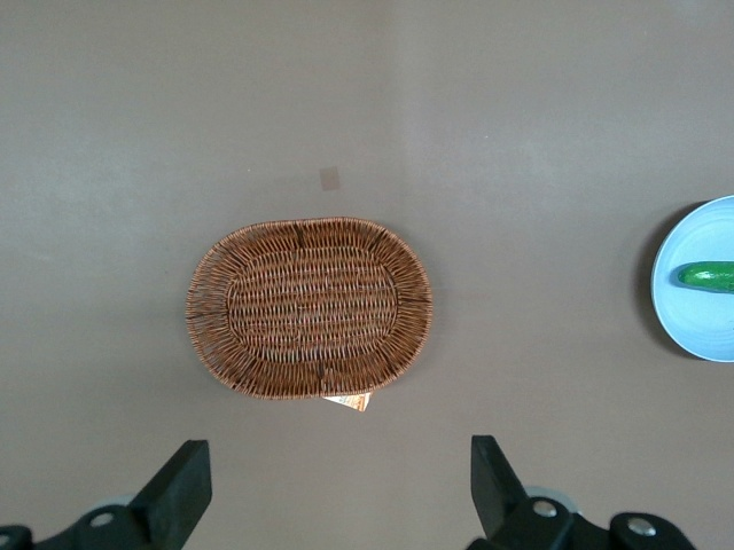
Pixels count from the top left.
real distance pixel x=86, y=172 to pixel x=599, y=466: 78.6 centimeters
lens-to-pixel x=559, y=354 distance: 59.7 centimeters
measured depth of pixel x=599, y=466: 61.7 centimeters
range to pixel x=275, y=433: 60.1 centimeters
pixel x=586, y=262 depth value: 58.3 centimeters
